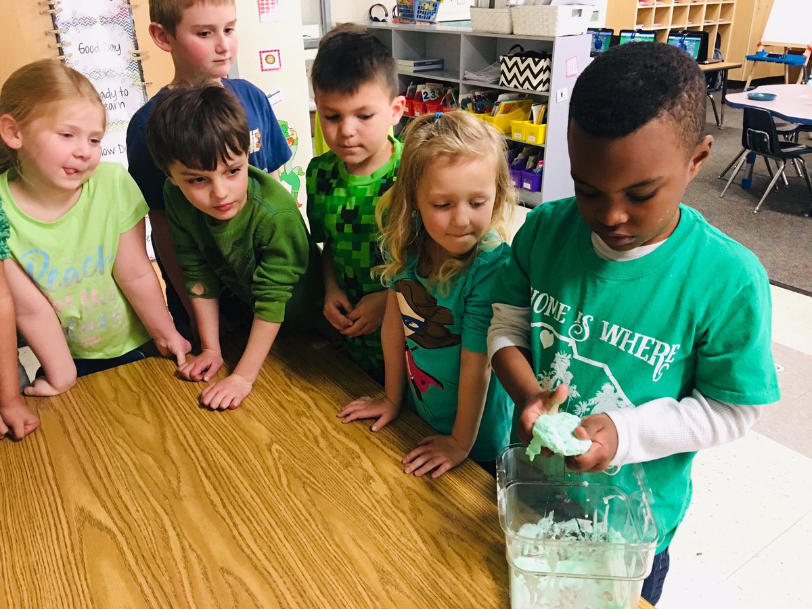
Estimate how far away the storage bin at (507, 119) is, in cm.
494.9
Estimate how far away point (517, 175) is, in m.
5.07
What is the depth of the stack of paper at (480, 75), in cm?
518.8
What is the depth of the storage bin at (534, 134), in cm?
477.0
